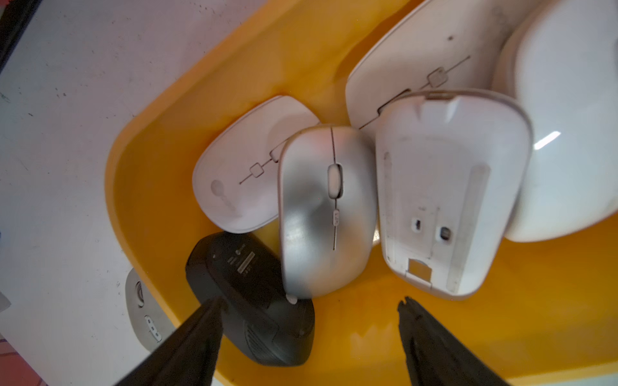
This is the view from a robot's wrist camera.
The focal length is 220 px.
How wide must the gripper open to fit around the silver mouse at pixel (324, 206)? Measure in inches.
Around 2.2 in across.

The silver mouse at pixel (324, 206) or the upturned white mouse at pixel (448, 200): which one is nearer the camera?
The closer one is the upturned white mouse.

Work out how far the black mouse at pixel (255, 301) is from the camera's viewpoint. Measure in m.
Around 0.126 m.

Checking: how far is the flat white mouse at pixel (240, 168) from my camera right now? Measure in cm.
12.9 cm.

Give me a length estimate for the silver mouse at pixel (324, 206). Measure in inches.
That's around 3.8 in.

